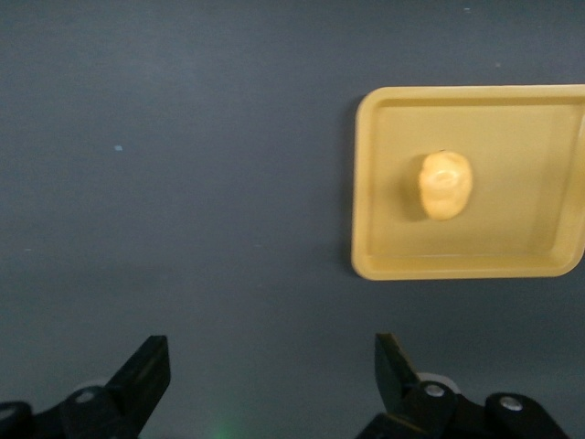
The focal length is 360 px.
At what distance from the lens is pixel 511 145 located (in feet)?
1.58

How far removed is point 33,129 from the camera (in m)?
0.48

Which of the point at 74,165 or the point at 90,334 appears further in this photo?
the point at 90,334

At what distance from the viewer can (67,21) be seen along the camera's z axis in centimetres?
44.2

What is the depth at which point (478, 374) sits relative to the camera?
0.60 meters

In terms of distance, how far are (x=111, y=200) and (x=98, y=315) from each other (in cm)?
19.8

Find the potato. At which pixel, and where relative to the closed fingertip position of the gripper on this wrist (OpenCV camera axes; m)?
[444,185], offset (0.202, -0.111, 0.289)

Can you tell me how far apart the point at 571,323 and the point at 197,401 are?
637 millimetres

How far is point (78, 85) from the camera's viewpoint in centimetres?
46.3

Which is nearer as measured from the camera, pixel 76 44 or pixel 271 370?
pixel 76 44

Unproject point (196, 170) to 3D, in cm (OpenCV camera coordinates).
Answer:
(-13.9, -7.4, 49.7)

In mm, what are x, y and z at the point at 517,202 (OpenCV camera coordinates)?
(320, -30, 506)

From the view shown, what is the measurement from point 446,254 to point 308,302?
22.2cm

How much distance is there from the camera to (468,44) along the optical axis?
1.467 feet

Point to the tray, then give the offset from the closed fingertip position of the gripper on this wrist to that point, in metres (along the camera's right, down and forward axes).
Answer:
[376, 183], offset (0.123, -0.118, 0.332)

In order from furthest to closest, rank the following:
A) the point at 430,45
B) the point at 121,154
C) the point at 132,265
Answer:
the point at 132,265 → the point at 121,154 → the point at 430,45

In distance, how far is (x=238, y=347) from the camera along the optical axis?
58.3cm

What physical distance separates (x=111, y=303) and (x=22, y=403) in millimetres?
511

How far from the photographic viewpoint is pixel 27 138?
0.48m
